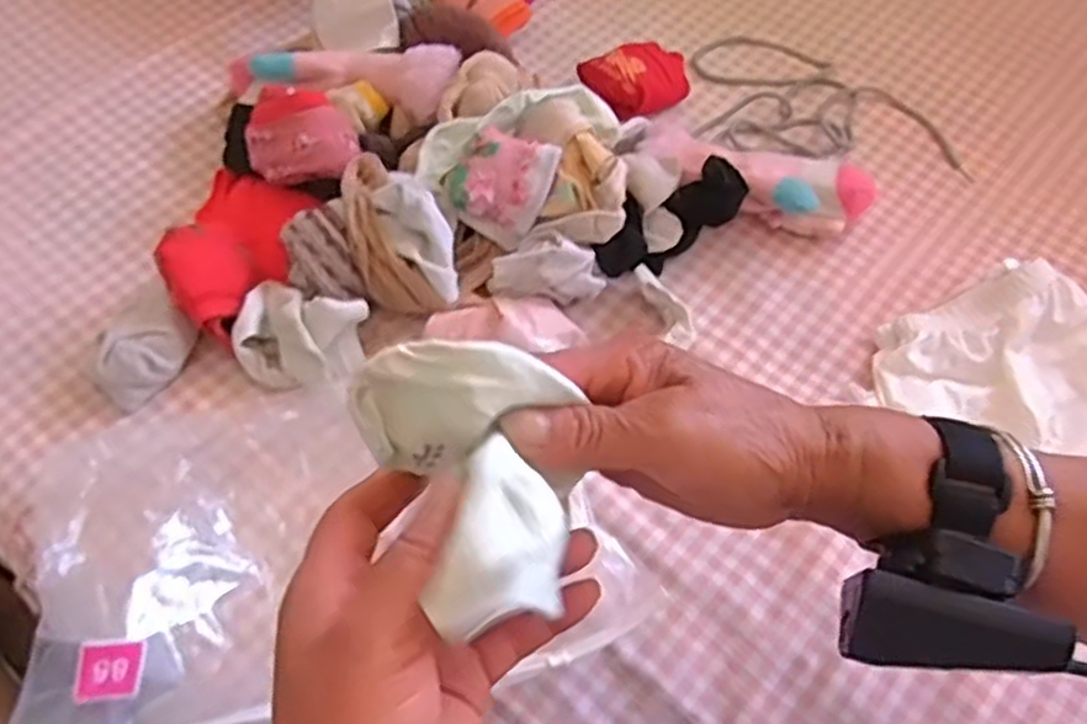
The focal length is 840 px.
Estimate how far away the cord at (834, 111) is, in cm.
80.0
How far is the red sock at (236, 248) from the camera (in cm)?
63.3
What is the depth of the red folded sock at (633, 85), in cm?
77.3
